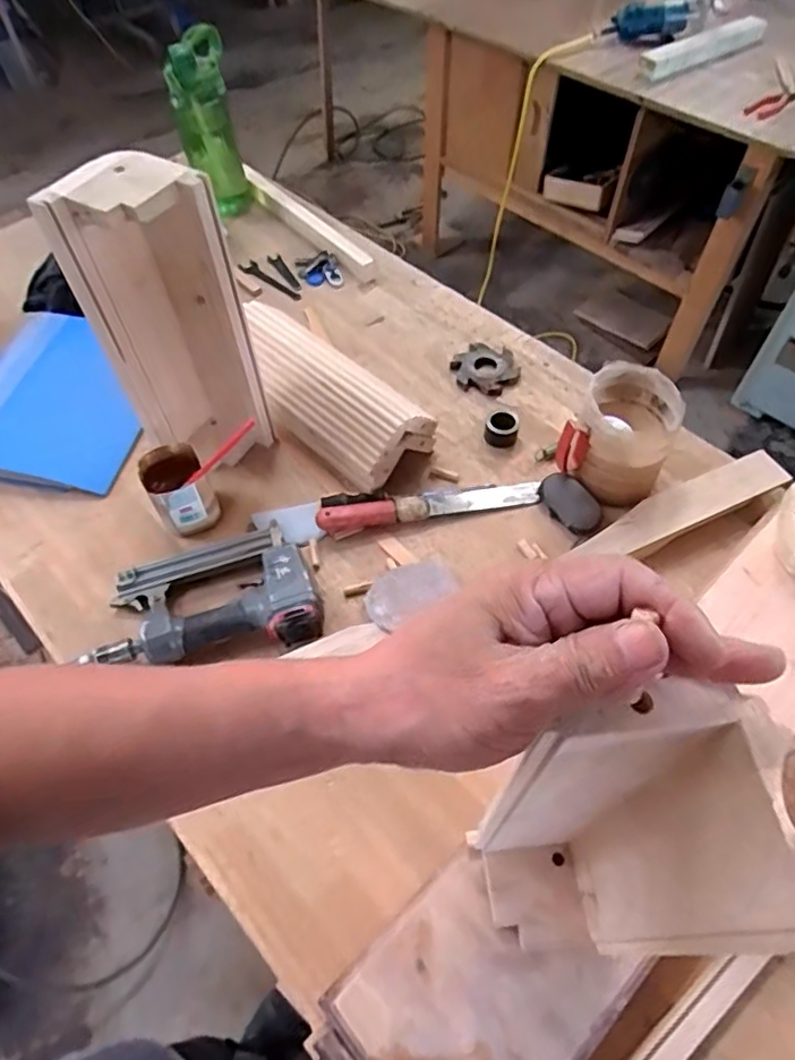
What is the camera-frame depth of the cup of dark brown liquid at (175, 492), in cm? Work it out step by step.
Opposite edges: (158, 446), (199, 533)
Actual span across the line of sight: about 12.2 cm
Span in the image = sqrt((199 - 158)^2 + (533 - 446)^2) = 96 px
Focal length: about 630 px
Depth = focal length * actual span / span in the image = 630 * 12.2 / 96 = 80.1 cm
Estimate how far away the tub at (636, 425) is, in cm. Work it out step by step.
Opposite edges: (658, 370), (600, 502)
Actual span across the line of sight: about 18.8 cm
Span in the image = sqrt((658 - 600)^2 + (502 - 370)^2) = 144 px
Depth = focal length * actual span / span in the image = 630 * 18.8 / 144 = 82.2 cm
